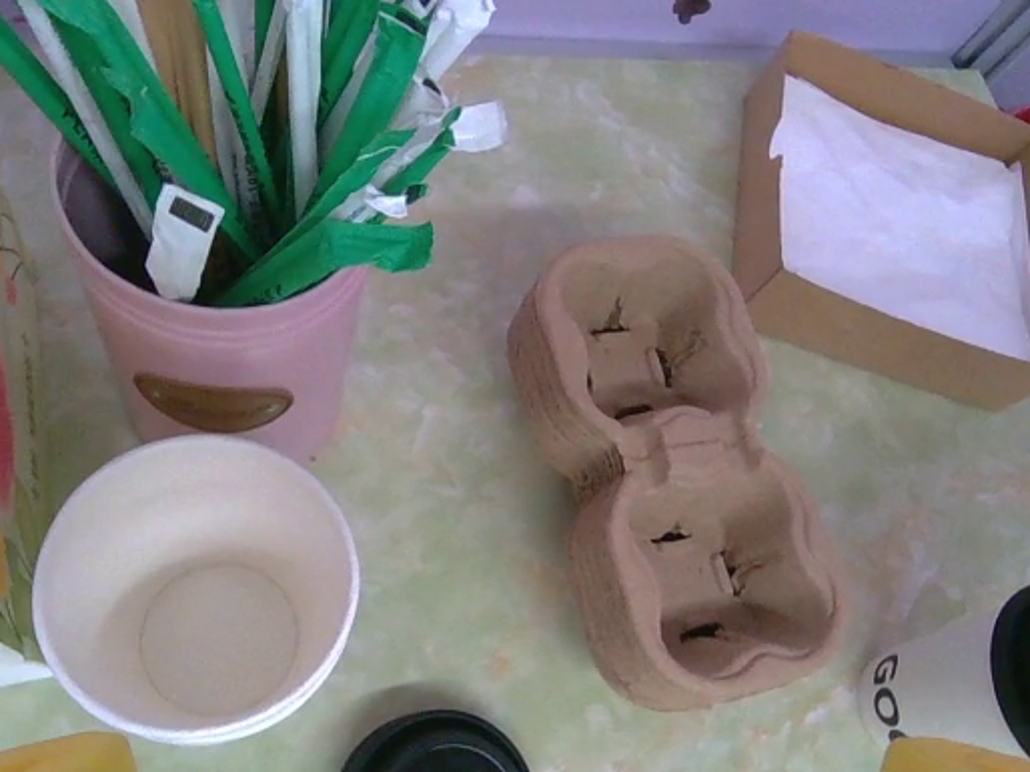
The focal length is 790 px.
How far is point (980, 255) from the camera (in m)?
0.543
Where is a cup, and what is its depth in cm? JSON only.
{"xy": [938, 682], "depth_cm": 36.2}
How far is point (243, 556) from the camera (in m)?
0.317
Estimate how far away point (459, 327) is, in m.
0.444
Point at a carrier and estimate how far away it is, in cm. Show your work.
Position in the image: (678, 504)
Edges: (611, 239), (740, 696)
Apparent size = sqrt((740 - 611)**2 + (696 - 239)**2) = 475 px
Real size ~ 21.2 cm
Distance from the camera = focal length * real size / apparent size = 790 * 21.2 / 475 = 35.3 cm
